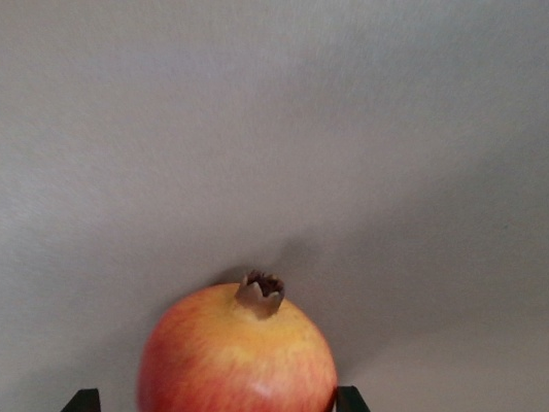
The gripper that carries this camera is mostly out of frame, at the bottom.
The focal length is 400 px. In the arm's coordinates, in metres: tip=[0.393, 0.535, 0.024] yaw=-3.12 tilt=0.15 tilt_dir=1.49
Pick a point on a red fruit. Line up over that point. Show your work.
Red fruit: pixel (236, 390)
Going straight down, the gripper lands at: (218, 393)
Error right in the picture ≈ 0.009 m
Error up in the picture ≈ 0.027 m
Picture right, in the arm's axes = (cos(yaw), sin(yaw)) = (cos(-3.12), sin(-3.12)) = (-1.000, -0.022)
Picture up, in the arm's axes = (-sin(yaw), cos(yaw)) = (0.022, -1.000)
Move = error right × picture right + error up × picture up = 0.009 × (-1.000, -0.022) + 0.027 × (0.022, -1.000) = (-0.008, -0.027) m
New position = tip + move = (0.393, 0.535) + (-0.008, -0.027) = (0.385, 0.508) m
Length of the move = √((-0.008)² + (-0.027)²) = 0.028 m
Already lined up (within 0.02 m)? 0.028 ≥ 0.02, so no
